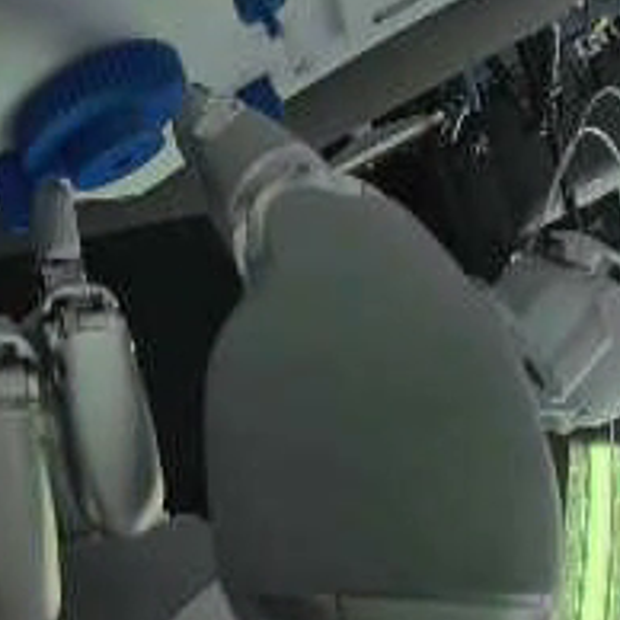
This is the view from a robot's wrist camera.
**Question:** Say whether the pinched gear near x=94, y=113 sits closer to the lens than point x=324, y=1 does. Write 1 for yes and 0 for no.
**Answer:** 1

**Question:** Range to point x=36, y=103? Use mm.
**Answer:** approximately 104 mm

